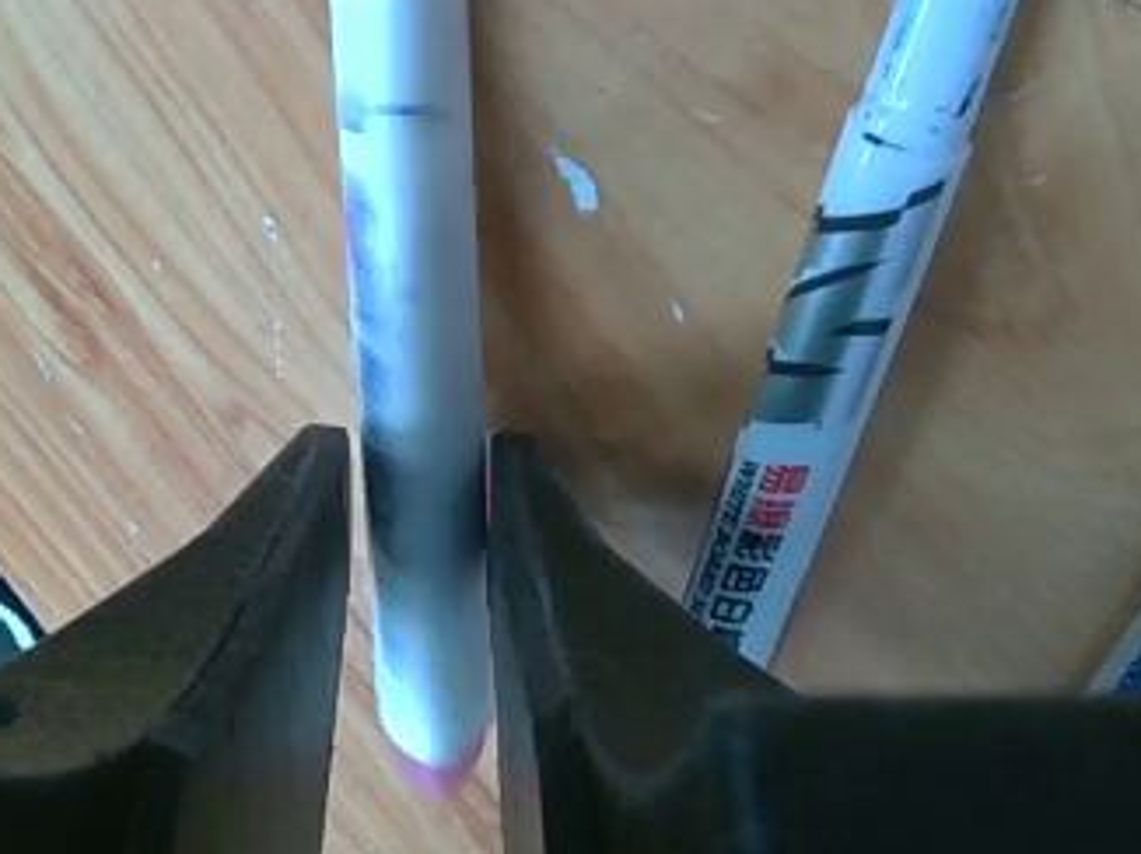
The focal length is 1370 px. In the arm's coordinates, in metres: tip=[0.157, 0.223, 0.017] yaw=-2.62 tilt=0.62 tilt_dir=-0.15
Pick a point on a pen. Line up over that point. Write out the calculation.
Pen: at (901, 148)
Going straight down, the gripper lands at: (417, 467)
Error right in the image ~ 0.046 m
Error up in the image ~ 0.048 m
Image right, in the arm's axes = (cos(yaw), sin(yaw)) = (cos(-2.62), sin(-2.62)) = (-0.867, -0.498)
Image up, in the arm's axes = (-sin(yaw), cos(yaw)) = (0.498, -0.867)
Move = error right * image right + error up * image up = 0.046 * (-0.867, -0.498) + 0.048 * (0.498, -0.867) = (-0.016, -0.065) m
Goal = tip + move = (0.157, 0.223) + (-0.016, -0.065) = (0.141, 0.158) m
Length of the move = sqrt((-0.016)**2 + (-0.065)**2) = 0.067 m
Lined up to begin with (within 0.02 m)? 0.067 >= 0.02, so no
